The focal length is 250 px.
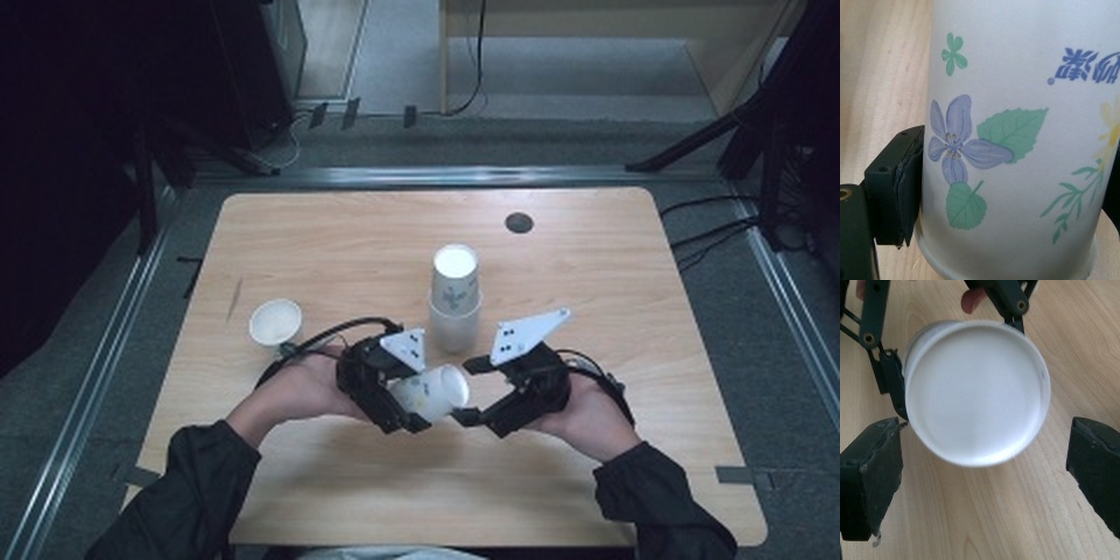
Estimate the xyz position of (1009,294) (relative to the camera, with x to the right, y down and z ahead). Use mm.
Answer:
(16, -68, 138)

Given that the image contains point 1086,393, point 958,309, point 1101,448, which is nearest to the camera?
point 1101,448

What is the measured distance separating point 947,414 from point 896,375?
41mm

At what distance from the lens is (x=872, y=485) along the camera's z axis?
6.7 centimetres

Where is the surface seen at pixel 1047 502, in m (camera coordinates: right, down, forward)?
(0.047, 0.058, 0.183)

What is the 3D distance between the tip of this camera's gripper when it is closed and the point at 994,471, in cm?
9.3

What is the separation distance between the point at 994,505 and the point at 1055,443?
6.9 centimetres

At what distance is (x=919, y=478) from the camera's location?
0.202 metres

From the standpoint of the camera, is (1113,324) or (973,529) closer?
(973,529)

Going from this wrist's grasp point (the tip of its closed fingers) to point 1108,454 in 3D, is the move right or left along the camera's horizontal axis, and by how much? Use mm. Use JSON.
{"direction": "right", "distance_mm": 36}

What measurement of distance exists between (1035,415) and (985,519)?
9.6 cm

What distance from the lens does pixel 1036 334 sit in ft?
0.913

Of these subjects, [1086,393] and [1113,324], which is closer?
[1086,393]

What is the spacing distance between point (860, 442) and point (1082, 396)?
0.201m

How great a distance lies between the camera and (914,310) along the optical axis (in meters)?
0.327

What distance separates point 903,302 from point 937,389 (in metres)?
0.288

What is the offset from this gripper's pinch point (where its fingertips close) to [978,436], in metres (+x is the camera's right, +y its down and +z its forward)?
(-0.003, 0.002, 0.007)

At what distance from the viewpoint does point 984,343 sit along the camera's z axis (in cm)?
10.9

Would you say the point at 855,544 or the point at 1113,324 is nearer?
the point at 855,544

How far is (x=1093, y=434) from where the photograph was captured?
8.5cm

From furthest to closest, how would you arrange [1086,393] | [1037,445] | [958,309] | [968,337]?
[958,309] > [1086,393] > [1037,445] > [968,337]

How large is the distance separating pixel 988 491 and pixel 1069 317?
8.42 inches

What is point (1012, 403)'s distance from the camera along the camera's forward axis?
0.119m

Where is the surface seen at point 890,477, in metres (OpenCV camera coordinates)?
(-0.029, 0.019, 0.081)

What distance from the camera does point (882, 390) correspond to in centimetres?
13.9

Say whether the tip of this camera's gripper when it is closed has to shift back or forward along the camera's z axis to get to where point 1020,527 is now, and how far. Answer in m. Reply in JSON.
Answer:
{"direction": "forward", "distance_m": 0.063}

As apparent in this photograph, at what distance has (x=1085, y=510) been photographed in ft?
0.583
